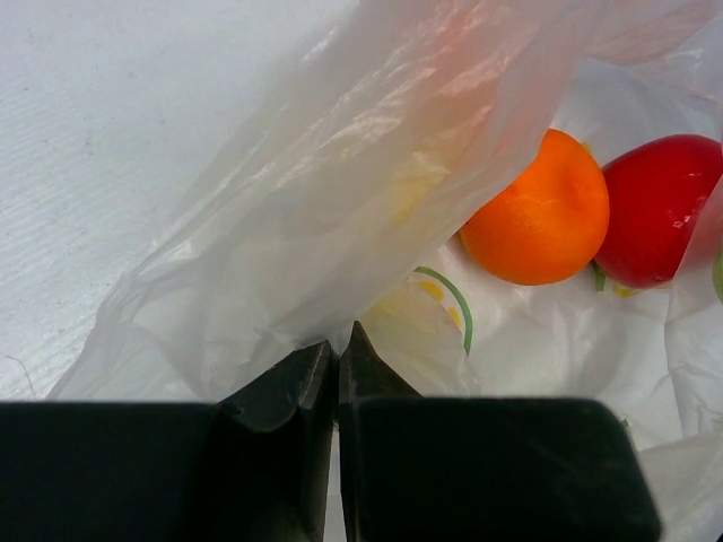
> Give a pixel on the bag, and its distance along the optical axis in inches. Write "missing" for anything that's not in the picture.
[339, 169], 8.8 inches
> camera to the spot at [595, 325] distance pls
10.3 inches.
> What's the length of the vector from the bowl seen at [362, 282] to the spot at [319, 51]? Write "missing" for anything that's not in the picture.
missing
